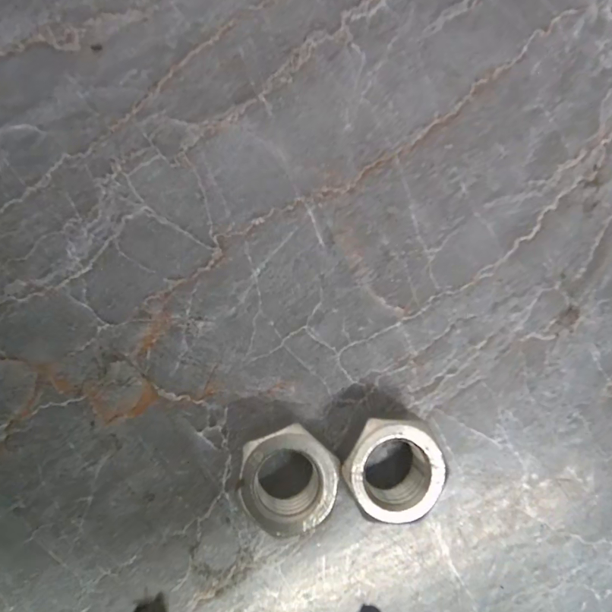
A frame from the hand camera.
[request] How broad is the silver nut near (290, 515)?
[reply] 1.0 inches
